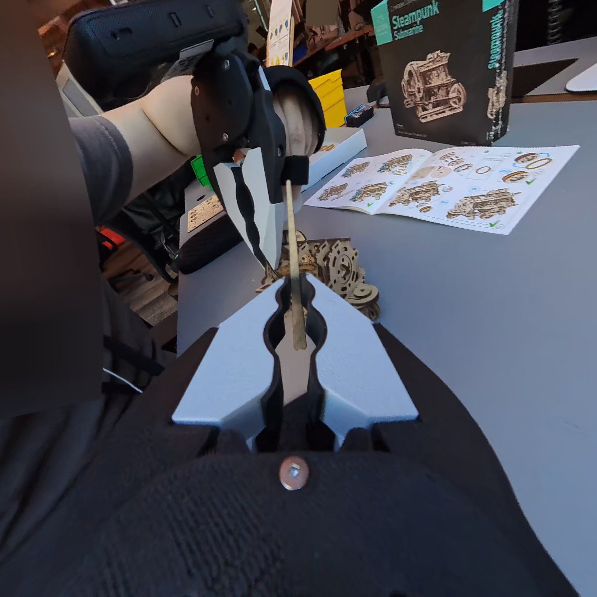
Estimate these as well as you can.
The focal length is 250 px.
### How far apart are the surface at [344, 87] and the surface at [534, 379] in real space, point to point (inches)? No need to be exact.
168 in

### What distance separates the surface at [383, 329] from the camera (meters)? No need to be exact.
0.09 m

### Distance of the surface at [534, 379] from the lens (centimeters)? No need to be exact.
15 cm

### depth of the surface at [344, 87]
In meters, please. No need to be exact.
3.31 m

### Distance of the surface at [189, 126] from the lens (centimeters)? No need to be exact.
35 cm

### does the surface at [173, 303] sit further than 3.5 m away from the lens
no

